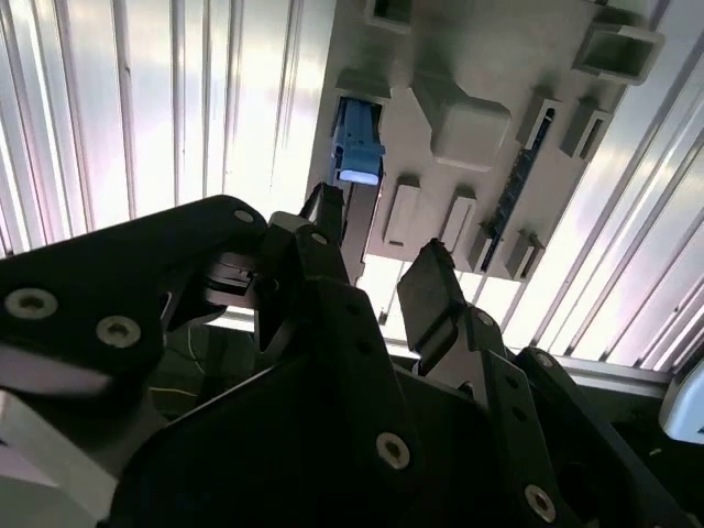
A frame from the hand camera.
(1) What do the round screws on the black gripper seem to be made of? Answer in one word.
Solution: Metal
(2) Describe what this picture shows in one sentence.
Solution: A black robotic gripper is in front of a grey panel with raised blocks and a blue part, with shiny ridged surfaces on either side.
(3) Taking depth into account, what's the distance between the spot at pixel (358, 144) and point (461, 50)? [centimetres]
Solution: Best guess: 15.4 centimetres.
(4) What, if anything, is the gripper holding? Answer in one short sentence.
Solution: The gripper doesn't appear to be holding anything between its open jaws.
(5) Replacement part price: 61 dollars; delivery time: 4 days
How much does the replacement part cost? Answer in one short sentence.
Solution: The replacement part costs 61 dollars.
